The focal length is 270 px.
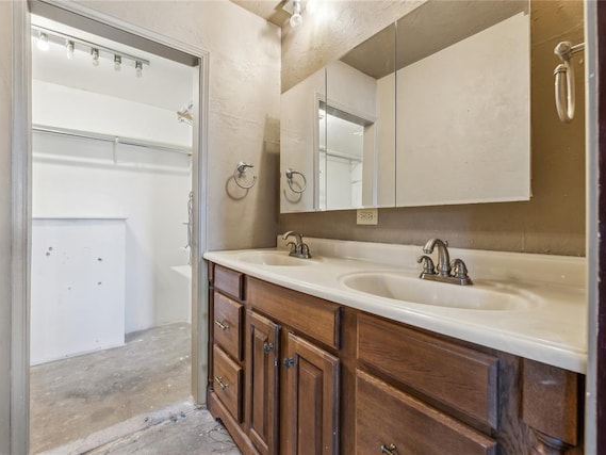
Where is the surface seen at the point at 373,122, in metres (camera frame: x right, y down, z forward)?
(0.32, -0.49, 1.28)

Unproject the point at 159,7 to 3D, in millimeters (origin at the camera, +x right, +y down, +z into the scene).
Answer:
(-769, -1166, 1396)

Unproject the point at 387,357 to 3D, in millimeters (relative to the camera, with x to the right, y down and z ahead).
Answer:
(188, 294, 625)

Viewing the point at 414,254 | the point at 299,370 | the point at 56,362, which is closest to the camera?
the point at 299,370

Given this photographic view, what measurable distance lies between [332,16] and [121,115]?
2151mm

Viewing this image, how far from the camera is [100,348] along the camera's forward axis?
215cm

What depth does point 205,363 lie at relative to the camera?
1534 millimetres

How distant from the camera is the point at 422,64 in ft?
3.67

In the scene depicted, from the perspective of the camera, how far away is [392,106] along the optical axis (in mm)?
1205

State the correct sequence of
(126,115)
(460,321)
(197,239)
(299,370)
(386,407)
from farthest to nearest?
1. (126,115)
2. (197,239)
3. (299,370)
4. (386,407)
5. (460,321)

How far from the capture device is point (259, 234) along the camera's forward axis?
1832 millimetres

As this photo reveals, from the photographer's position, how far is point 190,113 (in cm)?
246

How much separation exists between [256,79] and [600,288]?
1917mm

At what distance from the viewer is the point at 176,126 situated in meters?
2.83

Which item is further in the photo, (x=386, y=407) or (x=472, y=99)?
(x=472, y=99)

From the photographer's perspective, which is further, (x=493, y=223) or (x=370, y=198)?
(x=370, y=198)

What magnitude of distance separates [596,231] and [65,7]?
1908mm

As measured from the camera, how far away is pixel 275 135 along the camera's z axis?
188 centimetres

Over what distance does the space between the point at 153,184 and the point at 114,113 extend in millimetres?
731

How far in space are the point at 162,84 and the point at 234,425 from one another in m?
2.60

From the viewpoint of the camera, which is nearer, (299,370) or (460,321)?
(460,321)

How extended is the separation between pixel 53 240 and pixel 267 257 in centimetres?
180

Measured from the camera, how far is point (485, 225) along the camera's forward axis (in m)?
0.98
